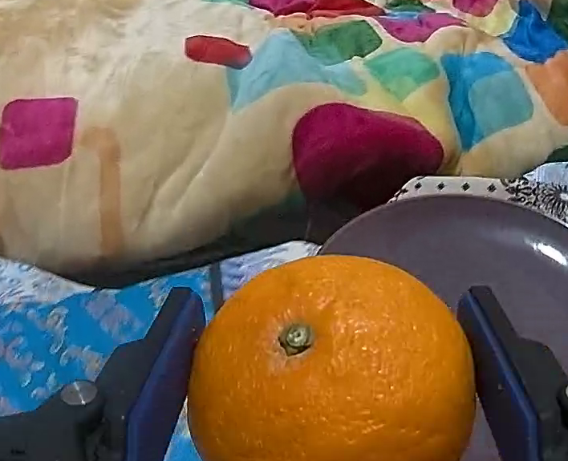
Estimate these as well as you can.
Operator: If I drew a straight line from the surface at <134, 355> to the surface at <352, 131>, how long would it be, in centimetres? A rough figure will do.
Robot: My estimate is 36 centimeters.
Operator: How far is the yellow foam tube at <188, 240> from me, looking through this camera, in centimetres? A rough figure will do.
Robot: I'd need a view that shows the yellow foam tube, and this one doesn't.
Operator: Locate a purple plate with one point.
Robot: <557, 262>
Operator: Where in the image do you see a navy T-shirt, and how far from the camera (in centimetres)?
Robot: This photo doesn't show any navy T-shirt.
